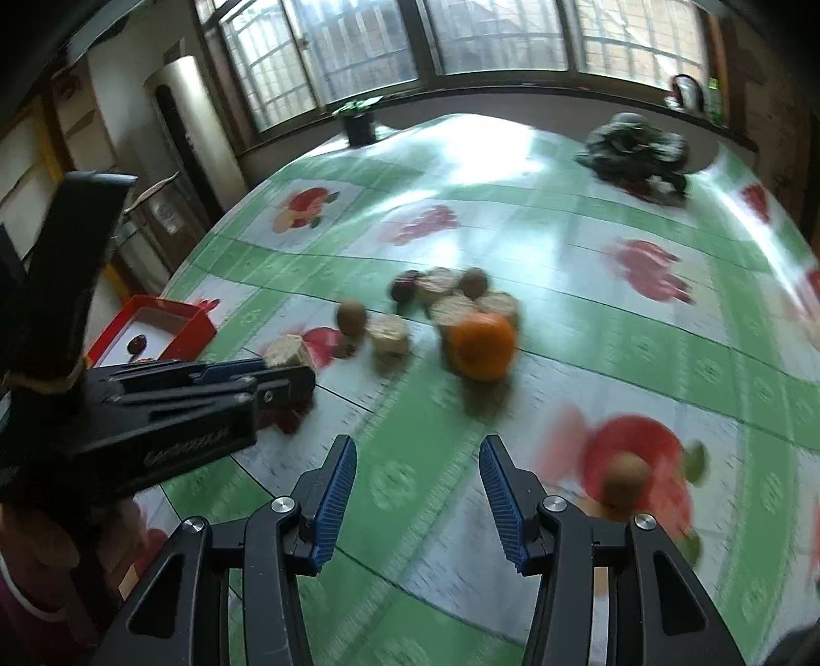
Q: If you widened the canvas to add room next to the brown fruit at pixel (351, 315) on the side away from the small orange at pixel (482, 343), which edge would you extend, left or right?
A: left
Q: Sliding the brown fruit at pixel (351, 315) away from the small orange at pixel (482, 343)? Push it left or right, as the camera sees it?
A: left
